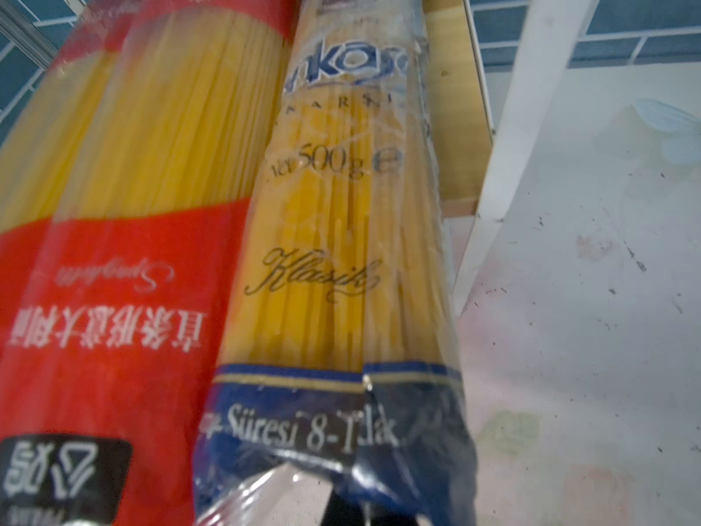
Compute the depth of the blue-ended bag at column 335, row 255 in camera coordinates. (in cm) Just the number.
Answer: 8.7
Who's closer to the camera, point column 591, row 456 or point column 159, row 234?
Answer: point column 159, row 234
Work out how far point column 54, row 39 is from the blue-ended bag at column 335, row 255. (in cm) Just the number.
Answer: 75.7
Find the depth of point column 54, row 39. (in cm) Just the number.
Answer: 53.1
